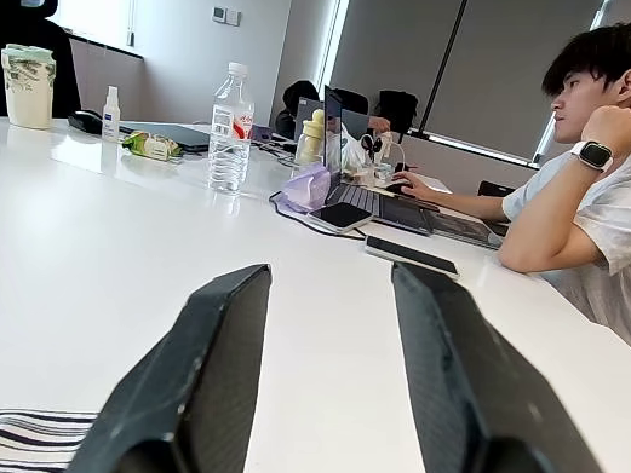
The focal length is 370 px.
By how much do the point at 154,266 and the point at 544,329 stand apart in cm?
48.2

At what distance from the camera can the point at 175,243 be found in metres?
0.444

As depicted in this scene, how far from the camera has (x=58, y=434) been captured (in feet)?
0.635

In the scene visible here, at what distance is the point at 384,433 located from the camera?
242 millimetres

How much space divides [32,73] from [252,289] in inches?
37.12

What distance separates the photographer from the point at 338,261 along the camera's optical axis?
51.4 centimetres

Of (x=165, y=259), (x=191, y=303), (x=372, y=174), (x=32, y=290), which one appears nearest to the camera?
(x=191, y=303)

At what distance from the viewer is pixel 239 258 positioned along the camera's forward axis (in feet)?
1.476

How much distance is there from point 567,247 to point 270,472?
0.690m

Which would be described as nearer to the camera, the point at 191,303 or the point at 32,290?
the point at 191,303

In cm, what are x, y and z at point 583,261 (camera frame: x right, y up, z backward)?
(50.5, -4.8, -66.5)

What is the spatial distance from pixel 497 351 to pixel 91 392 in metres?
0.244

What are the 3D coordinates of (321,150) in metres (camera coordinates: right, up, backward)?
(0.017, 0.226, -0.977)

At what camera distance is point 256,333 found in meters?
0.089

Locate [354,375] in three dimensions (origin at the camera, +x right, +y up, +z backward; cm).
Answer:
(3.1, -11.2, -29.1)

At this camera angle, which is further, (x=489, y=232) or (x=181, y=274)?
(x=489, y=232)

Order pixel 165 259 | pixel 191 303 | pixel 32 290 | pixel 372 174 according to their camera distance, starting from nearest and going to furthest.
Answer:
1. pixel 191 303
2. pixel 32 290
3. pixel 165 259
4. pixel 372 174

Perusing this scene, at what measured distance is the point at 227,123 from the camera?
2.214 ft

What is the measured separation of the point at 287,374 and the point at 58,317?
0.174 m

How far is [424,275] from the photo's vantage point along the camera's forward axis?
0.273ft

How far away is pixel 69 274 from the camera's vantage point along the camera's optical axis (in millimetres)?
338

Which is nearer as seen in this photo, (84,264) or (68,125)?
(84,264)

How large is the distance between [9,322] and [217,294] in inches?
10.80
